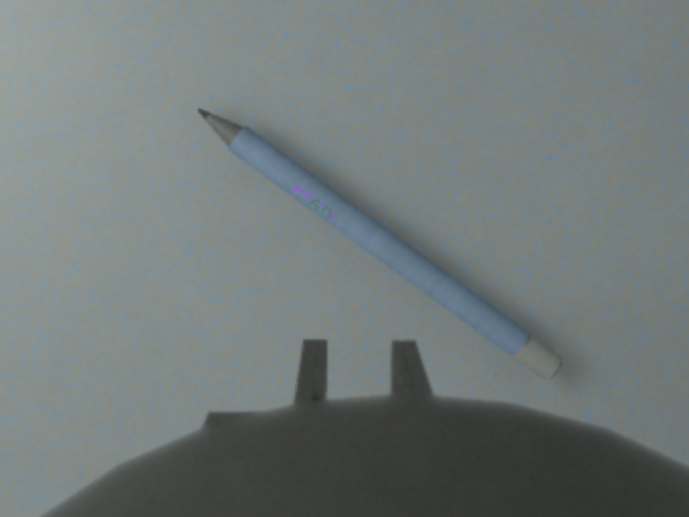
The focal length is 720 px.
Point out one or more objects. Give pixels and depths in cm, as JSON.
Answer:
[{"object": "pen", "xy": [386, 247], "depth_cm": 22.1}]

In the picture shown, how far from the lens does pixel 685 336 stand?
9.14 inches

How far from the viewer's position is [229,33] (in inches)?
8.71

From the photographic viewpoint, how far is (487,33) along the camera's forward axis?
218 millimetres

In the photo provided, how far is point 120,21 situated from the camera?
22.2 cm

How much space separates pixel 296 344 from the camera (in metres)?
0.24

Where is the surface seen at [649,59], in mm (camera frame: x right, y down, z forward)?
(94, -61, 218)

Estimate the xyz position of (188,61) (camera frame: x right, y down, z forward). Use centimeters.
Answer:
(-4.9, -6.3, 22.3)

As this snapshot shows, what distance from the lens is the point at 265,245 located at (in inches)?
9.15

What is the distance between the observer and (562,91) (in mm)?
221

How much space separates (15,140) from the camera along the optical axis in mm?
230
